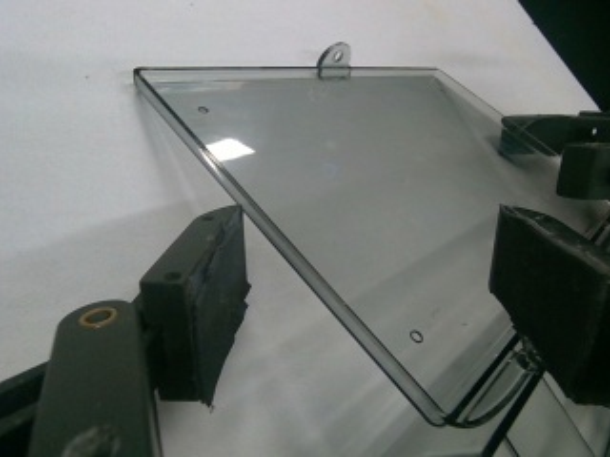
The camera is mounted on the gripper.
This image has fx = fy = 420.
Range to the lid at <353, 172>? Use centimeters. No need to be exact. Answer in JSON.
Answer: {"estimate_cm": 16}
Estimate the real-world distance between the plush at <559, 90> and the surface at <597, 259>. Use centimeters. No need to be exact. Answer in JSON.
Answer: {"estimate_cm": null}
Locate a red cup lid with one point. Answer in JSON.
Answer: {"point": null}
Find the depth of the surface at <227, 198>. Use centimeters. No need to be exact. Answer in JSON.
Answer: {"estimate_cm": 12}
